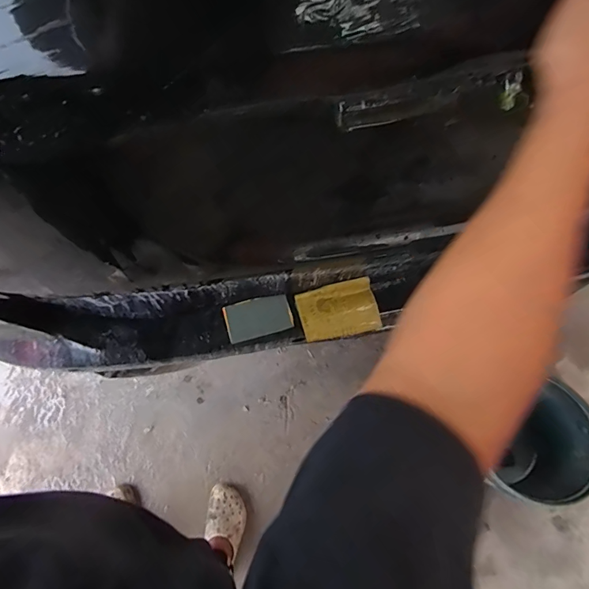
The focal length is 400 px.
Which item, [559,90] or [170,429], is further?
[170,429]

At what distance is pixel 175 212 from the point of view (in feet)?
1.274

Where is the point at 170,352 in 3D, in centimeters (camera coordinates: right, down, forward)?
(-22.4, 10.2, 70.7)

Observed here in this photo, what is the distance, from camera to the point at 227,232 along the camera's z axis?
0.439 m

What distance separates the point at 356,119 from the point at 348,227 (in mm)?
179

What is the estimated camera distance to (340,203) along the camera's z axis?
1.493 feet

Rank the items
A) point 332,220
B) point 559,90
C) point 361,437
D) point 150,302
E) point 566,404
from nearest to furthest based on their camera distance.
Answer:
point 361,437 < point 559,90 < point 332,220 < point 150,302 < point 566,404

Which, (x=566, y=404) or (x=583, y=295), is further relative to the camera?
(x=583, y=295)

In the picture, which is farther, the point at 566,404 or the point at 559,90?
the point at 566,404

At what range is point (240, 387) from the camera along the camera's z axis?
131.6cm

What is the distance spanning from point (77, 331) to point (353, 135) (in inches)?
21.97

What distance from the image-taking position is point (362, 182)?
0.437 meters

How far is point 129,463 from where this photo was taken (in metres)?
1.234

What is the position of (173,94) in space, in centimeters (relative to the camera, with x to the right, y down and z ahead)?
(-8.7, -14.3, 27.0)

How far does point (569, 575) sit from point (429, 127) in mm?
1392

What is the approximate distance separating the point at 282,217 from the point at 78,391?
1186mm

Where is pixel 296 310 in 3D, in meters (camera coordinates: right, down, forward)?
(0.002, 0.028, 0.724)

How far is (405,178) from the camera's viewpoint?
1.438ft

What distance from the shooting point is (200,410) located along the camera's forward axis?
1300 mm

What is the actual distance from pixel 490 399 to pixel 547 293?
7.0cm

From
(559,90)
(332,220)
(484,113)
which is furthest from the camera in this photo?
(332,220)

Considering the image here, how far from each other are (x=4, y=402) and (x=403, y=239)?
140.7 centimetres

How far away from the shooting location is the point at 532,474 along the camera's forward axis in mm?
1125
